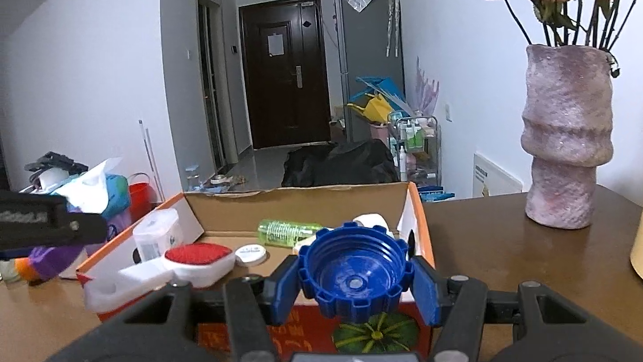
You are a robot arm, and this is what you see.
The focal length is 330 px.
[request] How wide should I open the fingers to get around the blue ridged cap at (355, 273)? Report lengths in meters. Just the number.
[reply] 0.046
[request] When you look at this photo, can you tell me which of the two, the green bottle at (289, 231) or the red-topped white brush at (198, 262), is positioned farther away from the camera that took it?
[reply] green bottle
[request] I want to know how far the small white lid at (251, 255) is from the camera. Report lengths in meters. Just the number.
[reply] 0.370
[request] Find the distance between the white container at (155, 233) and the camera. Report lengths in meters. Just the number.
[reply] 0.285
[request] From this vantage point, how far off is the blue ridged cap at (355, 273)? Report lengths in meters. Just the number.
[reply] 0.141
